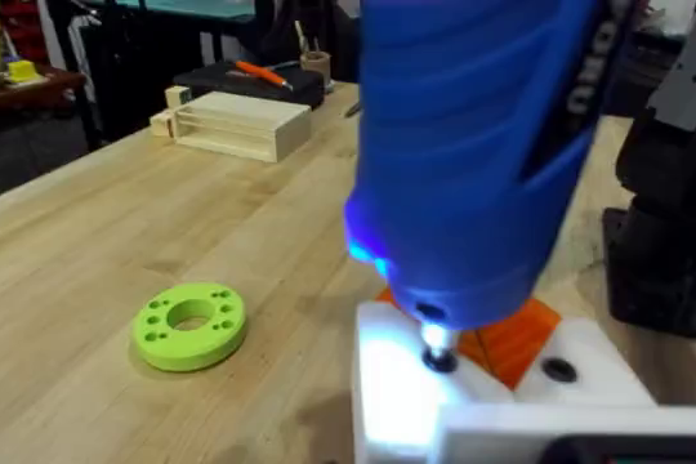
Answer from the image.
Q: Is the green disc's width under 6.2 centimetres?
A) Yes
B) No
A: B) No
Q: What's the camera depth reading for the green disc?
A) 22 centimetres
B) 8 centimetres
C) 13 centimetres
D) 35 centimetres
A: D) 35 centimetres
